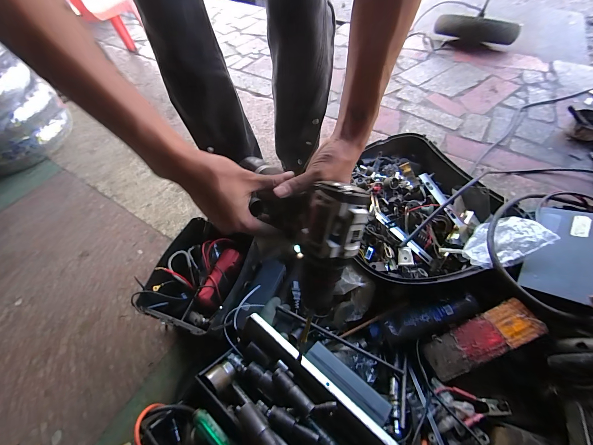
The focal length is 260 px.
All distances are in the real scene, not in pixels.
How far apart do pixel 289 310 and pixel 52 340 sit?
1.927 feet

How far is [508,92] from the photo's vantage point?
4.027 feet

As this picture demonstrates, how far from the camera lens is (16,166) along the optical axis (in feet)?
2.875

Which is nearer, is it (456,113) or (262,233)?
(262,233)

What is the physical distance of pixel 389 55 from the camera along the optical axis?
28.7 centimetres

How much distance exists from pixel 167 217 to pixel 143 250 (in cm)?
11.7

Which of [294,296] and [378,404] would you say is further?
[294,296]

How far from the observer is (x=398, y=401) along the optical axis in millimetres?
461

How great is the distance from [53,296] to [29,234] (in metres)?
0.248

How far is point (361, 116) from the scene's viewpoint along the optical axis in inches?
11.91

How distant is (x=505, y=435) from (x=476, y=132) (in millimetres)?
936

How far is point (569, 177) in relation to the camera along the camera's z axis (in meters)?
0.766

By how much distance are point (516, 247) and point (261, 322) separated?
47.1 cm

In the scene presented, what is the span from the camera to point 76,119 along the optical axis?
1033 mm

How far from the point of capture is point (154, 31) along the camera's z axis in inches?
14.41

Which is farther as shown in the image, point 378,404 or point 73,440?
point 73,440

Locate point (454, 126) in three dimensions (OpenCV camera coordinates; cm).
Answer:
(59.4, -35.9, 99.8)

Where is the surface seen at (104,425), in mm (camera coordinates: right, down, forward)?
(-390, 411, 526)

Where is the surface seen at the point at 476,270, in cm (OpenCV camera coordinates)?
(31.7, 8.4, 46.8)

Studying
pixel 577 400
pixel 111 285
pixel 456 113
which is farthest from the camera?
pixel 456 113

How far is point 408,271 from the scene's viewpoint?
1.832 feet

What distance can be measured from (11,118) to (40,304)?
23.58 inches

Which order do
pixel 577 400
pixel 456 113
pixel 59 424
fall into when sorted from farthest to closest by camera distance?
pixel 456 113
pixel 59 424
pixel 577 400
